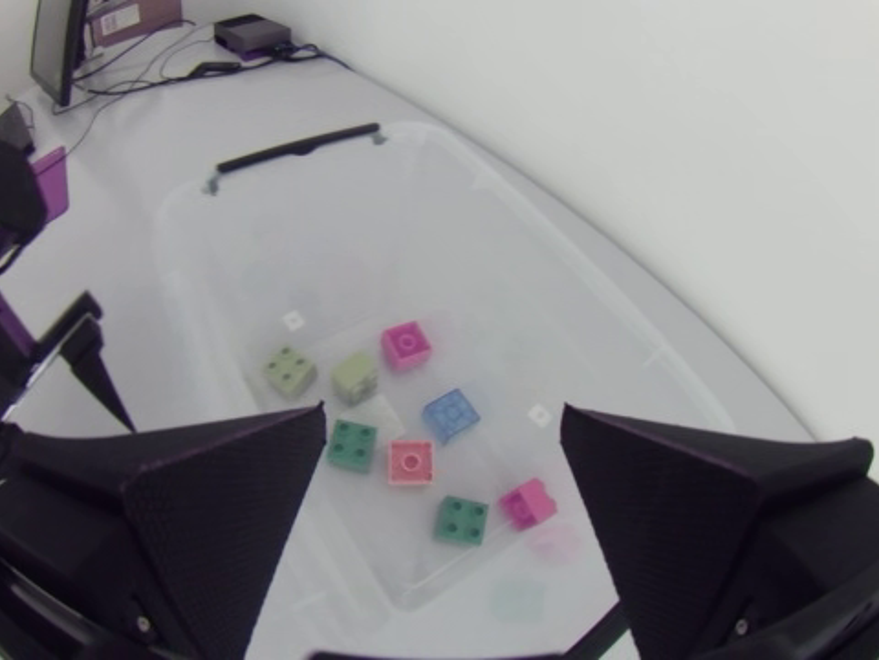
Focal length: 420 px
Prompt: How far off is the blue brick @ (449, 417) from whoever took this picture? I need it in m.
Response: Roughly 0.307 m from the viewpoint.

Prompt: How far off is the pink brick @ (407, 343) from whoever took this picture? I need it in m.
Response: Roughly 0.343 m from the viewpoint.

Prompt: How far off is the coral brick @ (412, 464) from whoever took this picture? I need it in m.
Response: Roughly 0.281 m from the viewpoint.

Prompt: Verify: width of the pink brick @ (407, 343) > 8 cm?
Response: Nope.

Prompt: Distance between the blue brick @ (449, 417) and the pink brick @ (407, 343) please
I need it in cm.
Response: That's roughly 7.3 cm.

